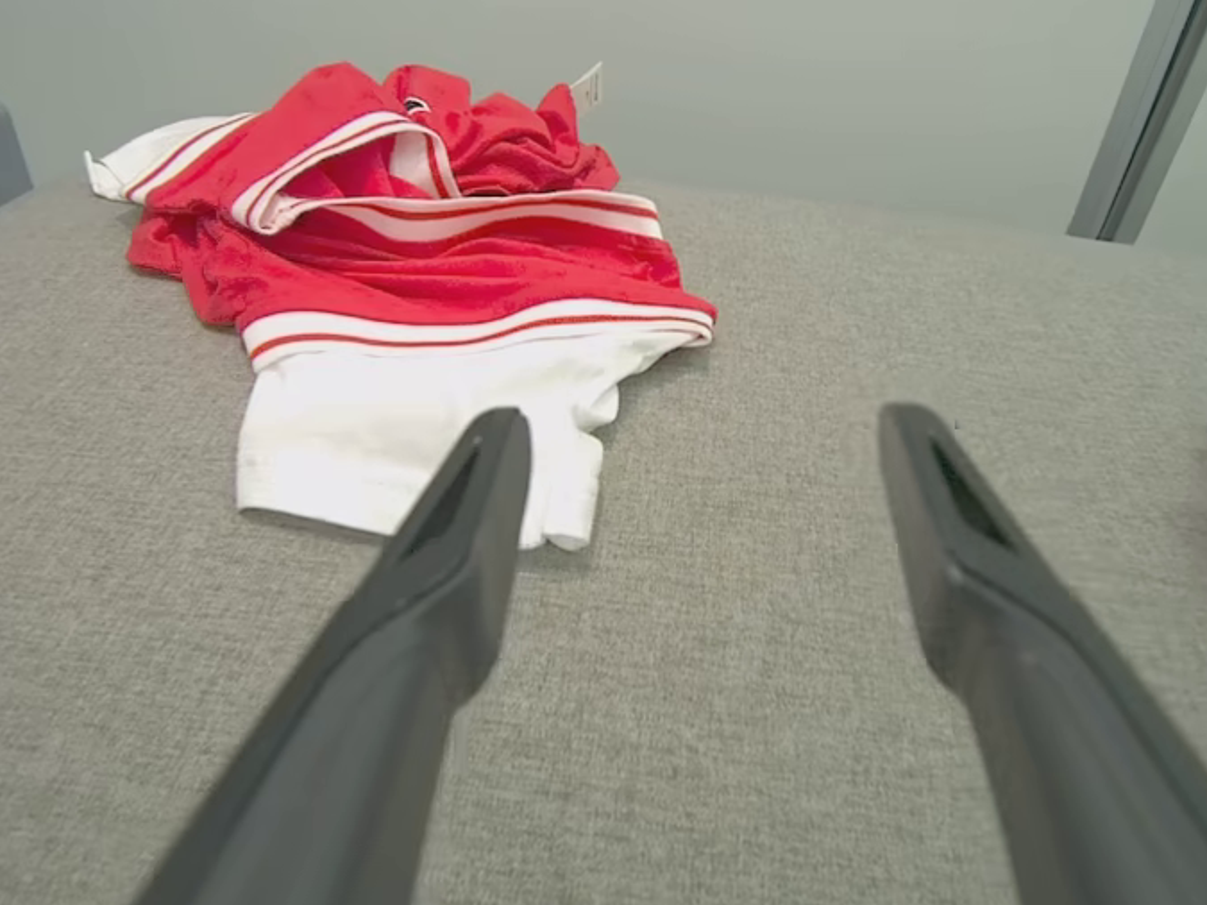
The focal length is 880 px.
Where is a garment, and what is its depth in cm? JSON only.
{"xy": [388, 224], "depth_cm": 31.6}
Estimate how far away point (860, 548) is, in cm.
24.2
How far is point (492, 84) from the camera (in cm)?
71.8
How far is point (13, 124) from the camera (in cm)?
76.6
